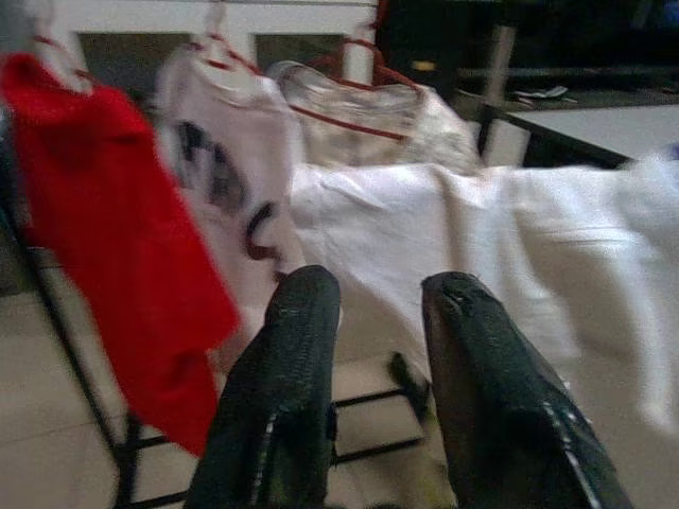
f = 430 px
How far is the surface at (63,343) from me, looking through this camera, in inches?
24.8 inches
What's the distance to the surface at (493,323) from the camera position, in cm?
7.2 centimeters
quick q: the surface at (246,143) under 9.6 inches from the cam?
no
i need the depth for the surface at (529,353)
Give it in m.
0.066 meters
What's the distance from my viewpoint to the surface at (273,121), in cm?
45.9 centimeters
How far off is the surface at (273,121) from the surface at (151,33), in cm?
58.5 centimeters
